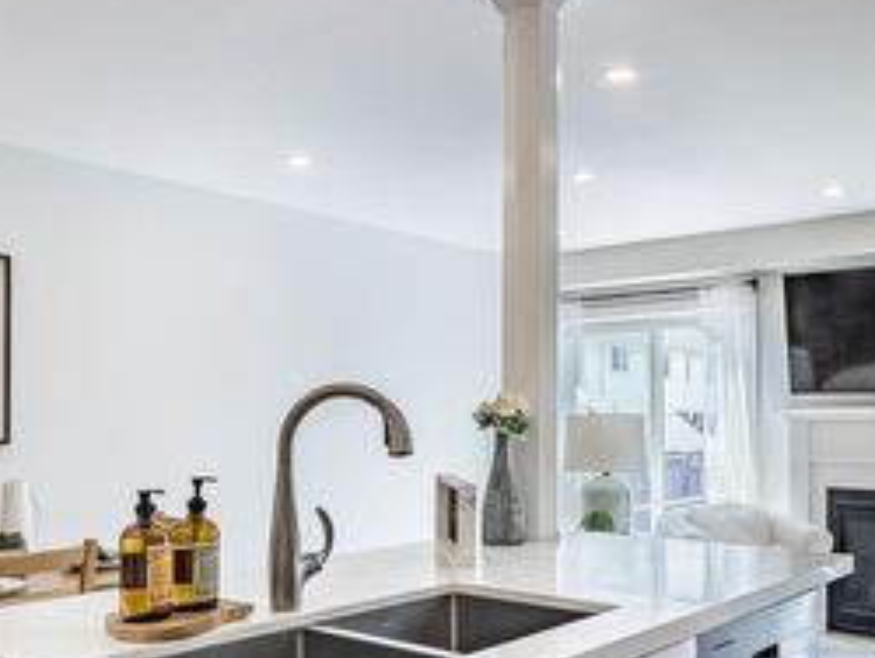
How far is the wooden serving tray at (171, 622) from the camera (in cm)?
144.0
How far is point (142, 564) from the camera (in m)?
1.474
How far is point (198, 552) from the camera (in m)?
1.530
